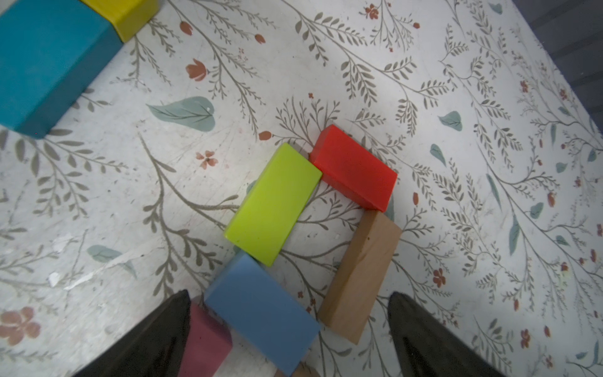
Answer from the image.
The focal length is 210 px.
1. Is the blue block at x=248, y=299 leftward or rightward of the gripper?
That's left.
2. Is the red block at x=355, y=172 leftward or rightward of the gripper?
That's right.
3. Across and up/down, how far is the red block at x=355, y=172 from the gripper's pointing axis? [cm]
The in-plane displacement from the gripper axis to the red block at x=355, y=172 amounts to 3.9 centimetres right and 3.3 centimetres up.
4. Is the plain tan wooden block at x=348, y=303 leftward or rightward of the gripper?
That's right.
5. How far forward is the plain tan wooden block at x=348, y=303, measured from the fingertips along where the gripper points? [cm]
2.3 centimetres more.
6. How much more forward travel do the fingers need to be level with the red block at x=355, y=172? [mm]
Something like 65 millimetres.
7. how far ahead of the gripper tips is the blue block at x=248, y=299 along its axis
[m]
The blue block at x=248, y=299: 0.010 metres.
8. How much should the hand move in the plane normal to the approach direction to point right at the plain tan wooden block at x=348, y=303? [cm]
Move the gripper 3.3 centimetres right and 3.0 centimetres down.
